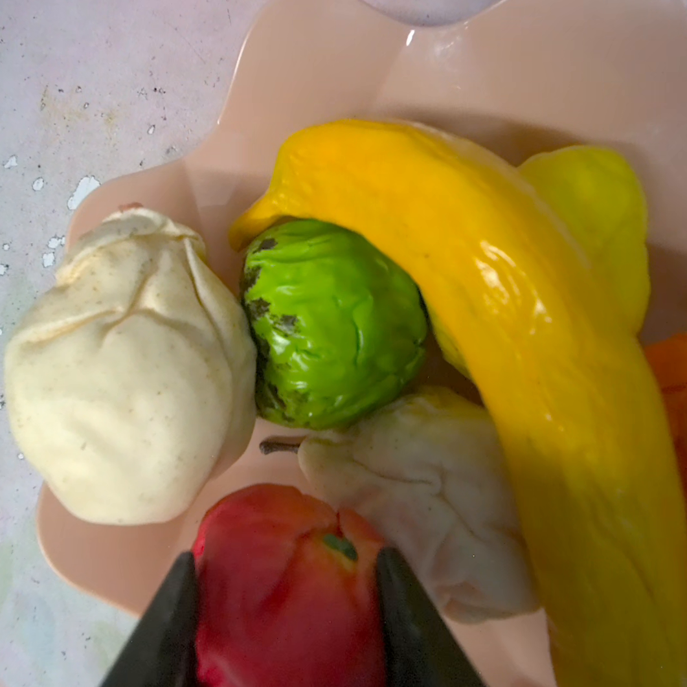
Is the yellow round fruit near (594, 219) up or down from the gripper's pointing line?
up

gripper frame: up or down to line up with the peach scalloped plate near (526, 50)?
up

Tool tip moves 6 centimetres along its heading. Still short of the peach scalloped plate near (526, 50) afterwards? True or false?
true

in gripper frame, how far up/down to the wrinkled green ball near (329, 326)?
up: 3.3 centimetres

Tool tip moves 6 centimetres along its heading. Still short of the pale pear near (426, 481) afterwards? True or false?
false

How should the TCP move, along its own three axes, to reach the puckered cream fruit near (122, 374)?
left: 3.6 centimetres, then up: 3.1 centimetres, then forward: 2.5 centimetres

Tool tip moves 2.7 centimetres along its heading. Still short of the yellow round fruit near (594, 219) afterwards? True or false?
true

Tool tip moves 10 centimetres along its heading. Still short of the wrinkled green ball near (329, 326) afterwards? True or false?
false

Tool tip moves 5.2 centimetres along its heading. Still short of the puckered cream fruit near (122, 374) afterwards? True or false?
false

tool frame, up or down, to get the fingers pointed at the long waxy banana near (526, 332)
up

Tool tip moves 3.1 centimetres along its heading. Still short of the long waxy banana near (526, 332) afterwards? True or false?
false

